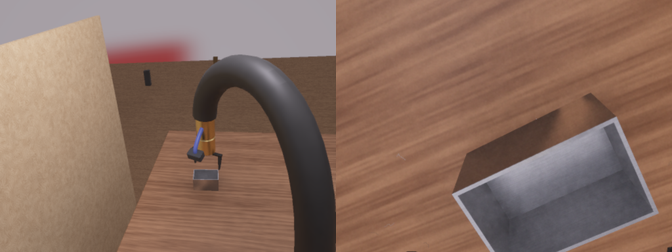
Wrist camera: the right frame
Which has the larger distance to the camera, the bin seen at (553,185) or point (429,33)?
bin seen at (553,185)

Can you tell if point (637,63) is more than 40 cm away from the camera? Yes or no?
no

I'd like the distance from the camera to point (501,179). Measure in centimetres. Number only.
21.3

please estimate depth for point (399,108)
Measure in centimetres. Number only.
20.1

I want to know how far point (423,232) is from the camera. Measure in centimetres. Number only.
23.3

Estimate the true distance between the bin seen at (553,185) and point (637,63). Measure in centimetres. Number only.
9.8

